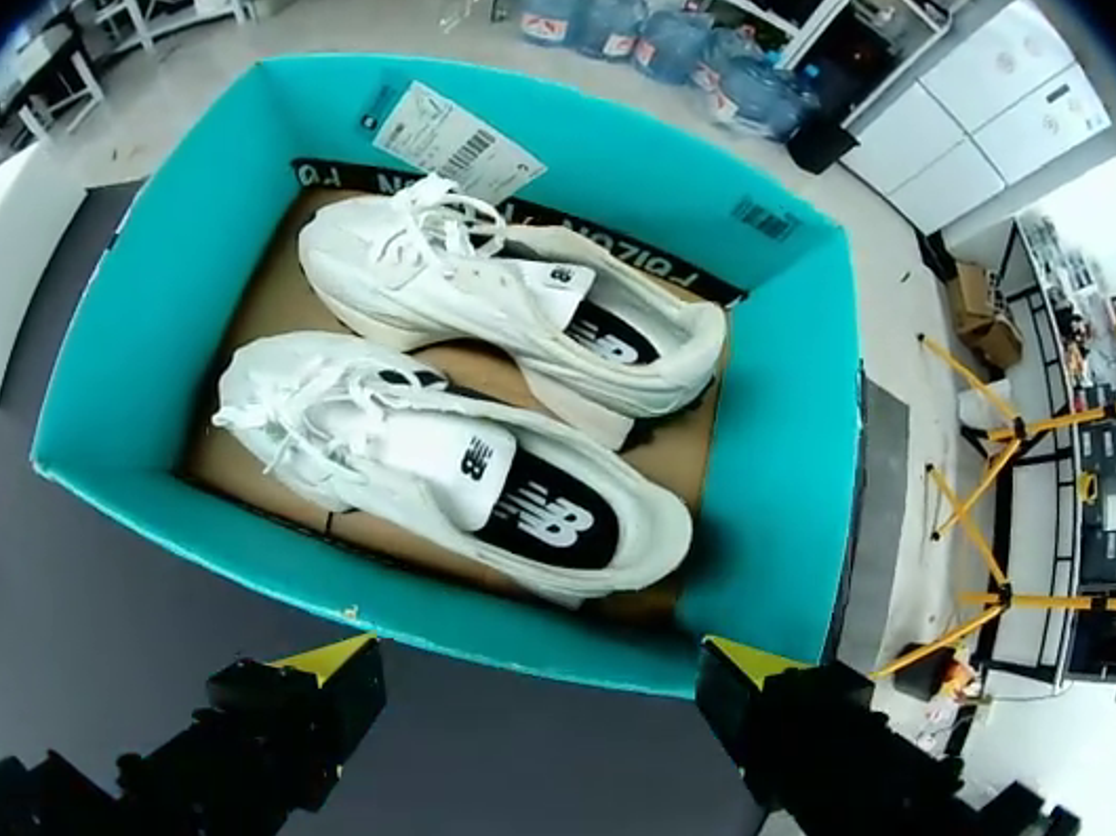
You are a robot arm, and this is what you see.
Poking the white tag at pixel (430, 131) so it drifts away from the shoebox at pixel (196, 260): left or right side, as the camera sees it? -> left
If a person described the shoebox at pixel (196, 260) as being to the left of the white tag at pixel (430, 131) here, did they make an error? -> no
